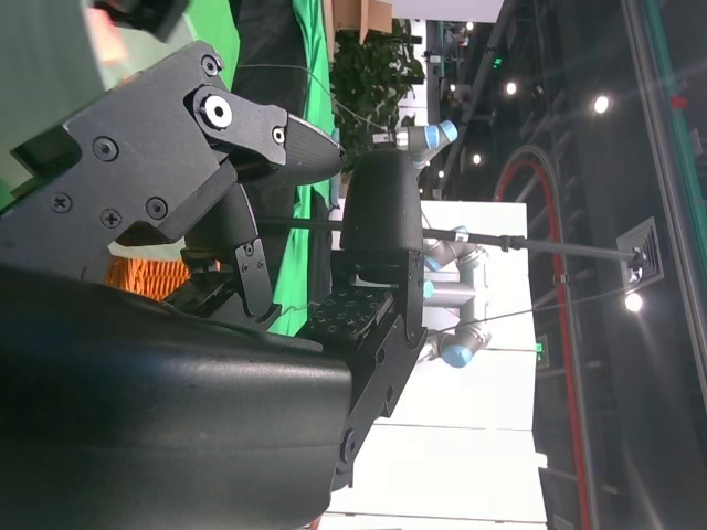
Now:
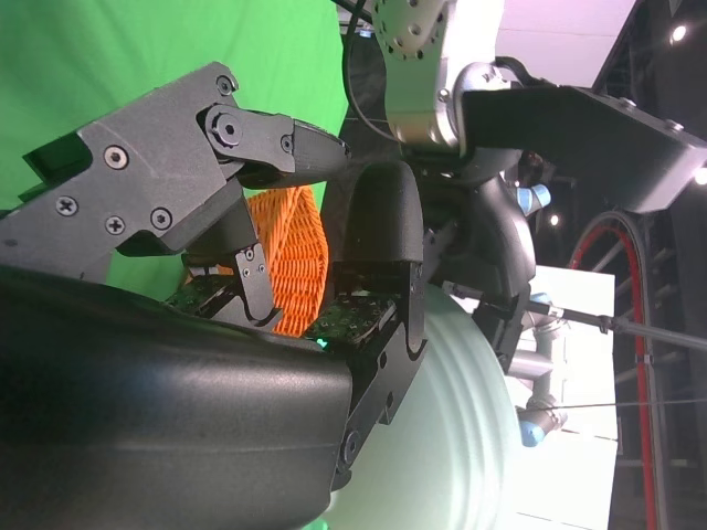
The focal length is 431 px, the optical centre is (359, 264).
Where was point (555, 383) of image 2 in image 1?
[478, 308]
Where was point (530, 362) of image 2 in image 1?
[455, 292]
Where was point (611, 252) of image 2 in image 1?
[529, 184]
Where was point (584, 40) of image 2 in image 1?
out of view
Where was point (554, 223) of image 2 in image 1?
[476, 162]
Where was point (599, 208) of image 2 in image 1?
[516, 143]
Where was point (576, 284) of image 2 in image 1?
[492, 215]
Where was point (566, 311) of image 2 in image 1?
[471, 236]
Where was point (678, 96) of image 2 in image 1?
[577, 28]
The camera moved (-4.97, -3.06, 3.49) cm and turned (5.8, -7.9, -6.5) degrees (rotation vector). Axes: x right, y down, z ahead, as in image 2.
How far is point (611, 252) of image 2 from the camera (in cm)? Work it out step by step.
Same point in image 1: (529, 184)
Lens distortion: small
With the camera's turn undone = (529, 184) rotated by (-5.8, 7.9, 6.5) degrees = (606, 249)
Disparity in x = 606 − 611 = -5 px, too small to triangulate
Estimated depth ≈ 438.4 cm
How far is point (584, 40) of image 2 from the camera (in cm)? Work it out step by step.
Same point in image 1: out of view, so can't triangulate
Estimated depth ≈ 223.3 cm
